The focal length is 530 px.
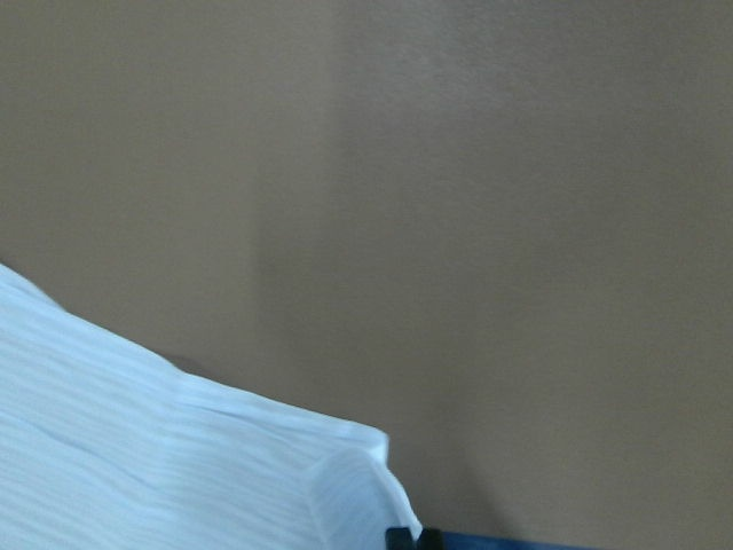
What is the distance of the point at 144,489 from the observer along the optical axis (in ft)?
0.68

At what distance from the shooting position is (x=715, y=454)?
185 mm

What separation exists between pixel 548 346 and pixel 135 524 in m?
0.17

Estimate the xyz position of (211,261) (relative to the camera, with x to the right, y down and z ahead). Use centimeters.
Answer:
(-6.1, -0.4, 20.6)

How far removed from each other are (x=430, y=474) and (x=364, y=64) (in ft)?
0.51

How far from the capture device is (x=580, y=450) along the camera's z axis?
0.627 ft

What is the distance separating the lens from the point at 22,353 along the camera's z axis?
8.41 inches

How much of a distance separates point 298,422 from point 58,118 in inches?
6.05

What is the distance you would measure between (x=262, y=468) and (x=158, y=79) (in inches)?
6.12

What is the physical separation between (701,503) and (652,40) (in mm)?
164

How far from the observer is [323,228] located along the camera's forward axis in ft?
0.66

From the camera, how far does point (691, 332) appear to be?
7.29 inches

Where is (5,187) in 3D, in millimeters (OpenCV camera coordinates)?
(-148, -35, 216)

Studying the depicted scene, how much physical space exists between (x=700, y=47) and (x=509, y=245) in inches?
3.68

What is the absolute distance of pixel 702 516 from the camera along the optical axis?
0.19m

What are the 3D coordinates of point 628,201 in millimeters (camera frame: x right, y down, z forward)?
(92, -25, 186)

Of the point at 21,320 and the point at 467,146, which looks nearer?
the point at 467,146

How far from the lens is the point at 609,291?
0.19 meters

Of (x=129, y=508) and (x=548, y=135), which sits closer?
(x=548, y=135)

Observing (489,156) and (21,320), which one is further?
(21,320)

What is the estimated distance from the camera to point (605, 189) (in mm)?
187
